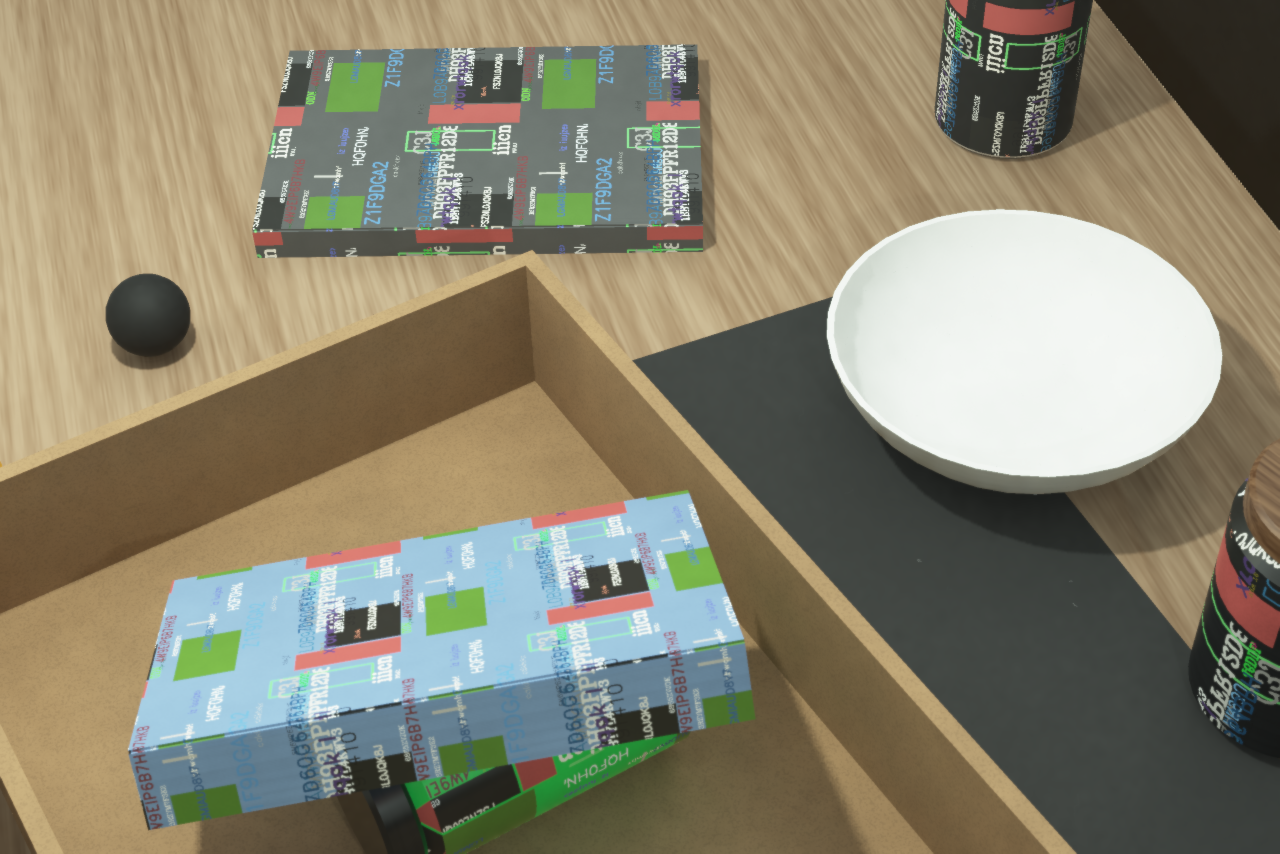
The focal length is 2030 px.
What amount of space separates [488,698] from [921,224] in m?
0.400

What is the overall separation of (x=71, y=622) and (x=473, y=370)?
0.210 metres

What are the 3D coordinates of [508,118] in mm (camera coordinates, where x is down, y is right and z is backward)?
(-164, -70, -1080)

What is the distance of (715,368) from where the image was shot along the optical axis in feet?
3.176

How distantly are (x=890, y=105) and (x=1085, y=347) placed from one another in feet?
0.708

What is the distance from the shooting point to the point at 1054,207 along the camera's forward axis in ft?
3.437

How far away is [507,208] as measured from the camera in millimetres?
1028

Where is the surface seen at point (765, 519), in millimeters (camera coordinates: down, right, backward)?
(36, 49, -799)

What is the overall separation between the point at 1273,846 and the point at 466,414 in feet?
1.313

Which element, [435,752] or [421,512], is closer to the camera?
[435,752]

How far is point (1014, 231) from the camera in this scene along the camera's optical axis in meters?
0.974

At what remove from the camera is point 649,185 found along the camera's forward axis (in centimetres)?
103.8

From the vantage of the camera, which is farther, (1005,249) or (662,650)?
(1005,249)

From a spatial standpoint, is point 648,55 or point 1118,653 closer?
point 1118,653

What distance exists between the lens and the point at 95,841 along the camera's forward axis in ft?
2.579

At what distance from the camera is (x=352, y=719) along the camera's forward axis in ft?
2.161

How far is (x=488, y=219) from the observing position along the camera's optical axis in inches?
40.23
